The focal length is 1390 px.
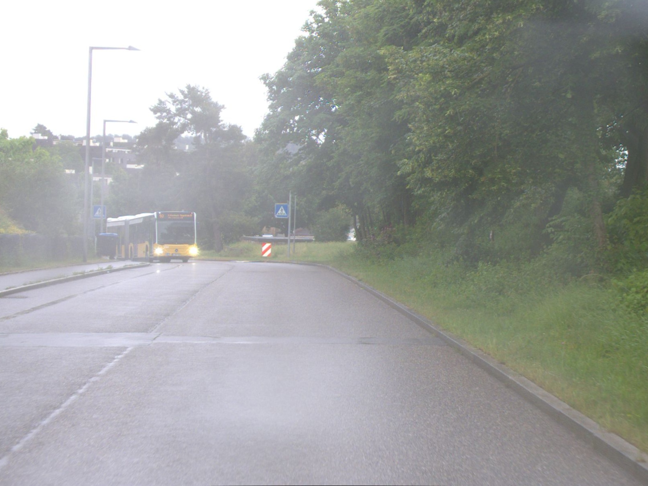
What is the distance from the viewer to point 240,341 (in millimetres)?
16140

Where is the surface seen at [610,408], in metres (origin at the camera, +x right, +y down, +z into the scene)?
(2.02, 1.15, 9.78)

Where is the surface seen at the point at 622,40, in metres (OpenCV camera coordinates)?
(4.06, -2.73, 18.88)

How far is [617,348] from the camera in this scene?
1375cm

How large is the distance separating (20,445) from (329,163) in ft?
185

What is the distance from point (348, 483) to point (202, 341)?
855 cm

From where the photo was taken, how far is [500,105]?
20.6 metres

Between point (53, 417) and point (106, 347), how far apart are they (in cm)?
531

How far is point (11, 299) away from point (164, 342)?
914cm

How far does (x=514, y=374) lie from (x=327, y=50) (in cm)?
5036

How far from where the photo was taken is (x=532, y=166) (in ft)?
69.5

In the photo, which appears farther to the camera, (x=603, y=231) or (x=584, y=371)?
(x=603, y=231)

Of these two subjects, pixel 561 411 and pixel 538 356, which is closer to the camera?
pixel 561 411

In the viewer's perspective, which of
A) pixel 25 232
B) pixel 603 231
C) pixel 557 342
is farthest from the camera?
pixel 25 232

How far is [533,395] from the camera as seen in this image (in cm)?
1133

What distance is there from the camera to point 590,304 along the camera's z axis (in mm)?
16444

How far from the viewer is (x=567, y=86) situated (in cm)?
2160

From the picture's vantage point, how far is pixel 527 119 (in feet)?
68.9

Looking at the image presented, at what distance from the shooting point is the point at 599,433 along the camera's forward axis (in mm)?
9345

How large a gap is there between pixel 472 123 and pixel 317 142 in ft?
140

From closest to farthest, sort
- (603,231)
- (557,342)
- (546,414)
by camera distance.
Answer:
(546,414), (557,342), (603,231)

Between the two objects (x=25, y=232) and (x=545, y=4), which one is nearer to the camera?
(x=545, y=4)

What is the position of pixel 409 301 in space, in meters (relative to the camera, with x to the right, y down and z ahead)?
(1.47, 1.00, 23.74)
